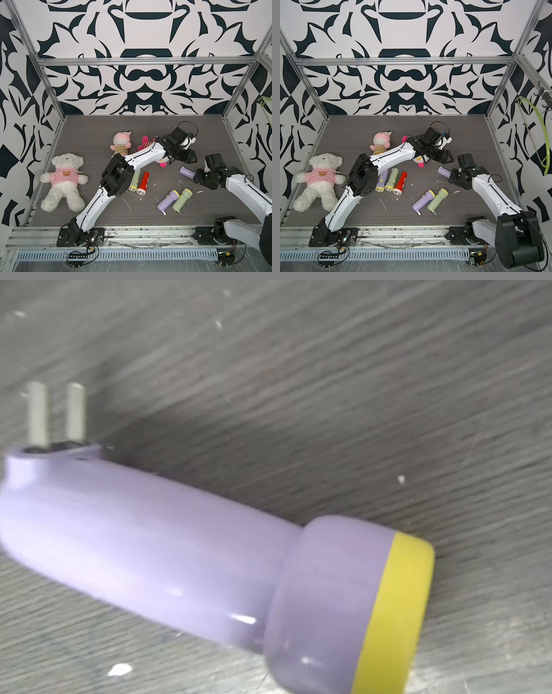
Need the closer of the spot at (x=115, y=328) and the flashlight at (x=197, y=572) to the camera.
flashlight at (x=197, y=572)
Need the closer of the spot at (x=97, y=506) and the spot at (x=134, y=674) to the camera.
spot at (x=97, y=506)
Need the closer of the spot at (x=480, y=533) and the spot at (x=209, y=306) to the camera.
spot at (x=480, y=533)
